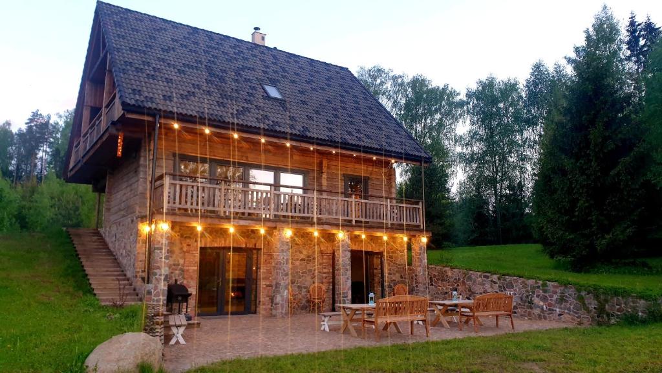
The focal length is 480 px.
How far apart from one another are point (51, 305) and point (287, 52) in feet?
46.0

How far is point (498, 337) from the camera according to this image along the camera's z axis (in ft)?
33.1

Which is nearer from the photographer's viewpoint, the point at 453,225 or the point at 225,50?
the point at 225,50

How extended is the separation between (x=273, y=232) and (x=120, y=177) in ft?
20.5

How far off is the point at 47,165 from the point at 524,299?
4848 centimetres

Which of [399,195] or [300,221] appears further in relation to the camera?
[399,195]

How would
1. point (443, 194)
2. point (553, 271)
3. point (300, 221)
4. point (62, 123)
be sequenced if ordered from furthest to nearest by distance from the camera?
point (62, 123) → point (443, 194) → point (553, 271) → point (300, 221)

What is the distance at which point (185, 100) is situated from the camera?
14.0m

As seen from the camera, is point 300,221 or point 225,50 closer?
point 300,221

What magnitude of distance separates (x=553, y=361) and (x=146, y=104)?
11.0 meters

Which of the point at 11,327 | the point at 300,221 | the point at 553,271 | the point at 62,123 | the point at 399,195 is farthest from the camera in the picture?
the point at 62,123

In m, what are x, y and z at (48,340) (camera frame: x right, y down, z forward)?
(-4.64, 2.52, 7.82)

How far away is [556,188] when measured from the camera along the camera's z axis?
61.5 ft

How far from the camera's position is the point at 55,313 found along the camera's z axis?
33.6 ft

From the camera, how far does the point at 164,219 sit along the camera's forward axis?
39.7 ft

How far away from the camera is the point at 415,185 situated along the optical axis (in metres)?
26.3

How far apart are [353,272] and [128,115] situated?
9.28 meters

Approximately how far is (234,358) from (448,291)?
10879 mm

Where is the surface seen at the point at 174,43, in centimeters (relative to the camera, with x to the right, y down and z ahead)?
(-560, -511, 1706)

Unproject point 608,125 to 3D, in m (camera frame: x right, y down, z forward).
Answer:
(10.32, -2.27, 17.69)

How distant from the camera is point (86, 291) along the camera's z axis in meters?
12.8

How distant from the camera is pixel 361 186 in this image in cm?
1780

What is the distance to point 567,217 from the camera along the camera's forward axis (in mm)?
17906
